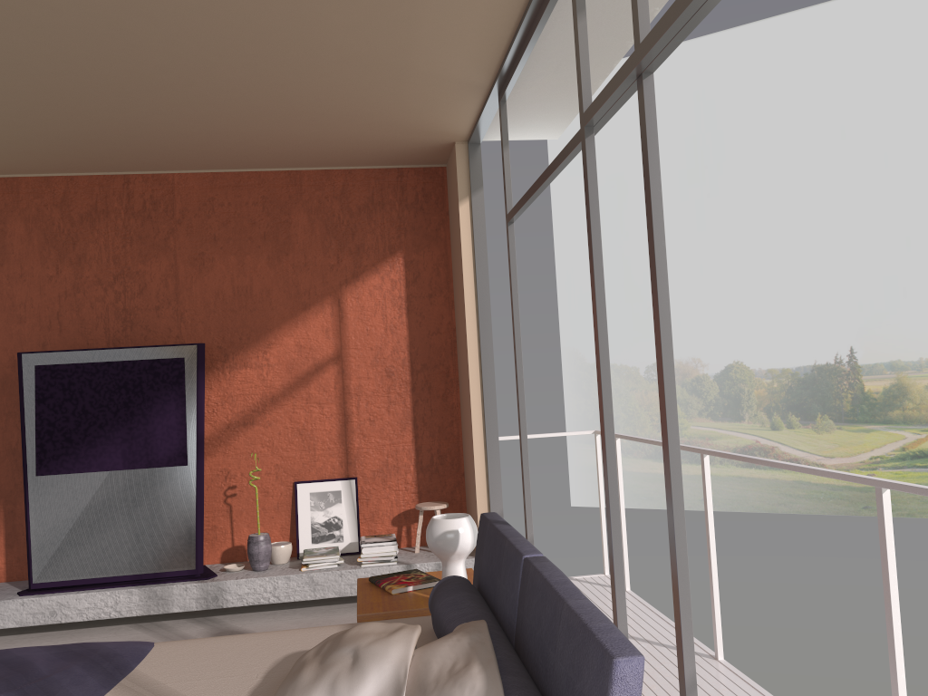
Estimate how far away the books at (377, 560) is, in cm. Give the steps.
Opposite edges: (357, 561), (397, 560)
Actual span: about 28.0 cm
Span in pixels = sqrt((397 - 357)^2 + (561 - 560)^2) = 40 px
Focal length: about 800 px
Depth = focal length * actual span / span in pixels = 800 * 28.0 / 40 = 560.0 cm
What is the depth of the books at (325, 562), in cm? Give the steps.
Opposite edges: (301, 565), (344, 561)
Actual span: about 29.6 cm
Span in pixels = sqrt((344 - 301)^2 + (565 - 561)^2) = 43 px
Depth = focal length * actual span / span in pixels = 800 * 29.6 / 43 = 550.7 cm
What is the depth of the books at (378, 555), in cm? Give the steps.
Opposite edges: (360, 554), (397, 554)
Actual span: about 25.9 cm
Span in pixels = 397 - 360 = 37 px
Depth = focal length * actual span / span in pixels = 800 * 25.9 / 37 = 560.0 cm
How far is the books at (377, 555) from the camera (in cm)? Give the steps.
Opposite edges: (356, 558), (397, 555)
Actual span: about 28.2 cm
Span in pixels = sqrt((397 - 356)^2 + (558 - 555)^2) = 41 px
Depth = focal length * actual span / span in pixels = 800 * 28.2 / 41 = 550.2 cm
